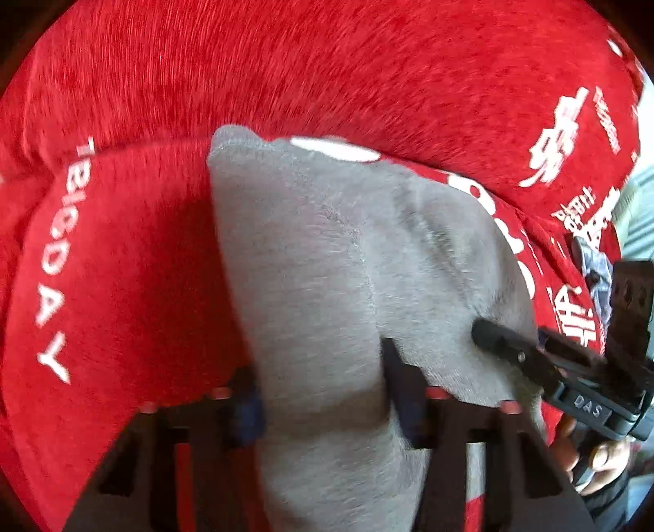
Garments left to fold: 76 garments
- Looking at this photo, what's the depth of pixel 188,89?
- It's about 122 mm away.
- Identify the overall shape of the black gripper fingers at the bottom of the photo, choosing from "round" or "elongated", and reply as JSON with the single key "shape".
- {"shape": "elongated"}
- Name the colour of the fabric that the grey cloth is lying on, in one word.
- Red
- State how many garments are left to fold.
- There are 76 garments left to fold.
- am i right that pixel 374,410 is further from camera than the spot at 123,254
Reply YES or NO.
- NO.
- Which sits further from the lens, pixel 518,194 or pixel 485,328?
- I think pixel 518,194.
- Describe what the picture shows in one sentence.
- A black gripper is reaching toward a soft grey cloth lying on red fabric printed with white lettering, while another black device is held by a hand at the right.
